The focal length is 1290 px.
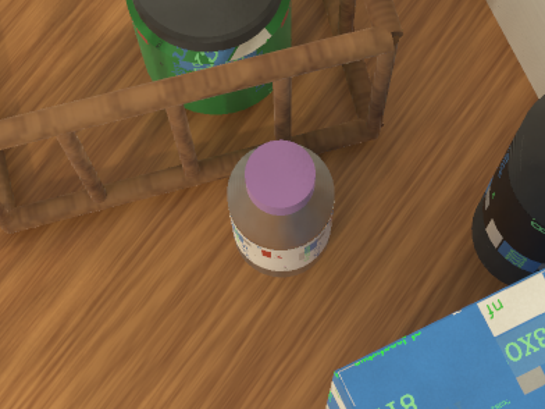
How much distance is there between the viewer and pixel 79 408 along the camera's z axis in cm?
62.6

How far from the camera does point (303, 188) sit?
0.547 m

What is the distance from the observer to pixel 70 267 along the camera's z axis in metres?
0.643

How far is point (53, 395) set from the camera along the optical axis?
2.059 ft

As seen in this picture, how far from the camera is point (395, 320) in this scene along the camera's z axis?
2.080 feet
